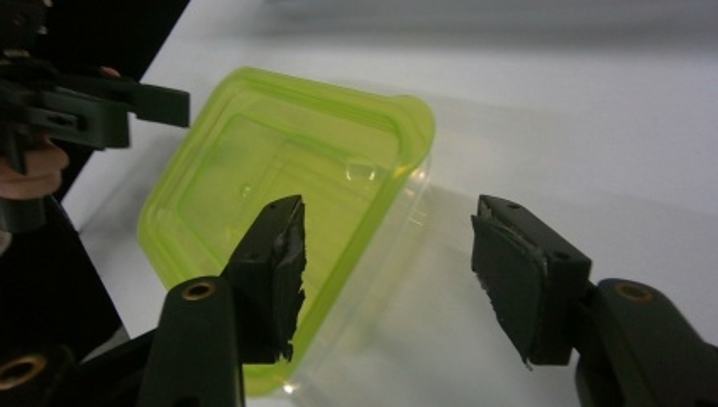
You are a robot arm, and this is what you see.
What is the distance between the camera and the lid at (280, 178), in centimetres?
Its depth is about 21.7 centimetres.
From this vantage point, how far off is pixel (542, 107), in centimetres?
14.9 centimetres from the camera.
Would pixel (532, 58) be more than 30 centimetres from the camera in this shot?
No.
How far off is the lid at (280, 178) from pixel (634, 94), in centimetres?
Just about 17.0 centimetres.
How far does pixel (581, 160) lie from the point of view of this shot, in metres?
Roughly 0.133 metres.
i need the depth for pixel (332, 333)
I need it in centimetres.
16.5 centimetres.
